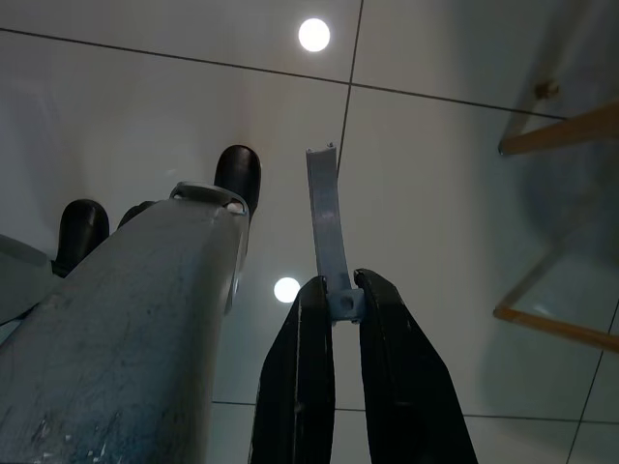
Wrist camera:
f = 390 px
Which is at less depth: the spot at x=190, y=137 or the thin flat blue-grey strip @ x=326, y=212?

thin flat blue-grey strip @ x=326, y=212

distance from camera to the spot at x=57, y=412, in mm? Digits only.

89

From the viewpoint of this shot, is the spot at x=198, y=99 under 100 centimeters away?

yes

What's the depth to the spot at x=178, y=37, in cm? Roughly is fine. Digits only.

56

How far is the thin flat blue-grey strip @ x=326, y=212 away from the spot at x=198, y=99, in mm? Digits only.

536

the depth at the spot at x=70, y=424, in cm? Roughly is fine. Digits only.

9

